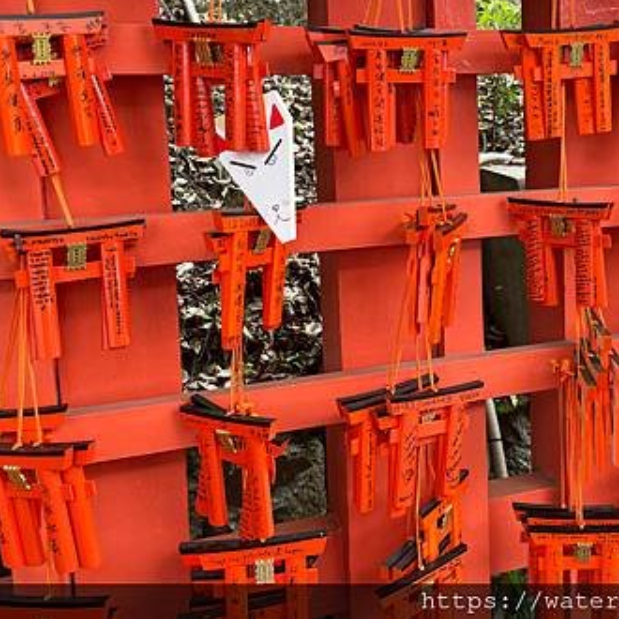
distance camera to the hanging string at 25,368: 4.8 feet
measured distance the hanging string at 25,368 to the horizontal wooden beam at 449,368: 1.6 feet
